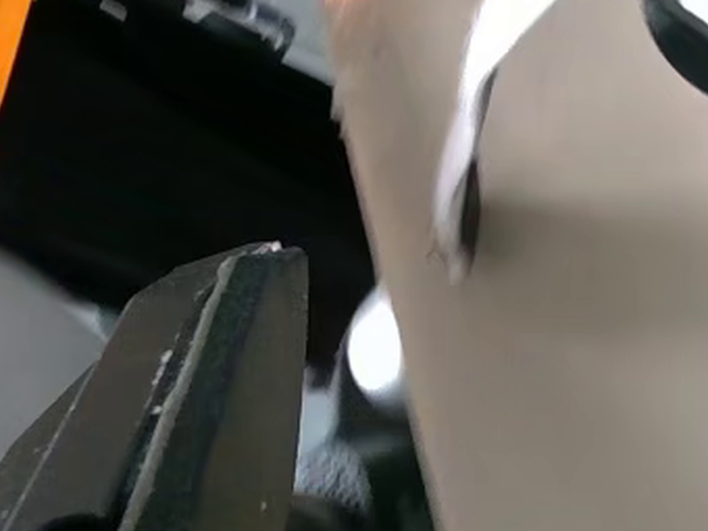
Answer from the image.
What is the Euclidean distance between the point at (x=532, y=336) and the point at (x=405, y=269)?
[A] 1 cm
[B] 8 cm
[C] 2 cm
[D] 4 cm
[D] 4 cm
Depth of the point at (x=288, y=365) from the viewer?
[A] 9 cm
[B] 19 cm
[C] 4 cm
[A] 9 cm
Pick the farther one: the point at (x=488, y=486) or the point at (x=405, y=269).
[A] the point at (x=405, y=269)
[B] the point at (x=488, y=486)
[A] the point at (x=405, y=269)
